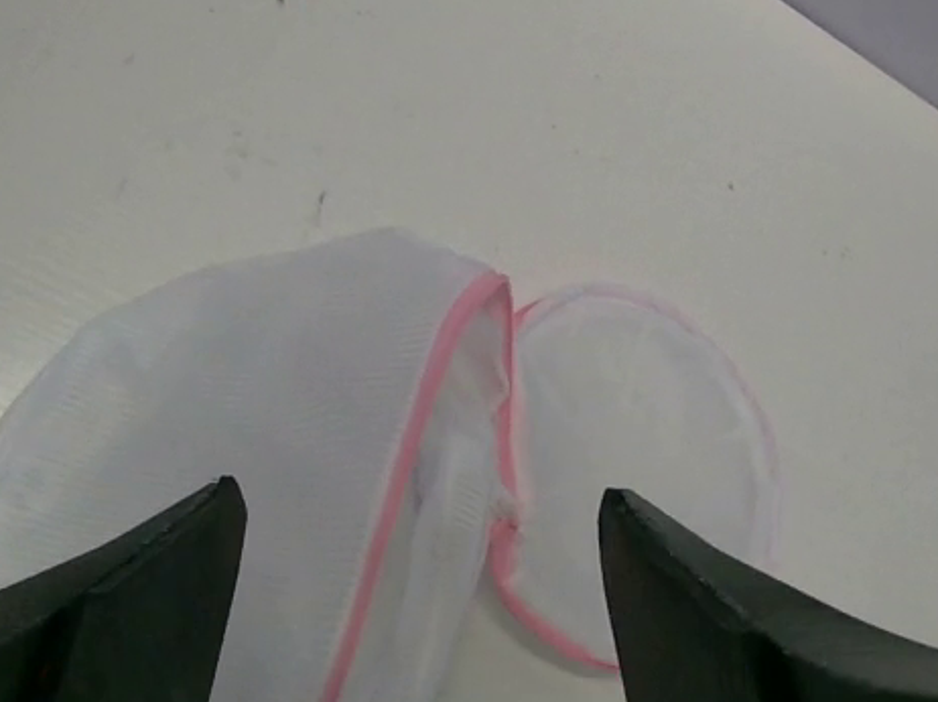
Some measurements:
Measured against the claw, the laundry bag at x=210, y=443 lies left.
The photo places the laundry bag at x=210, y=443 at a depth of 28.5 centimeters.
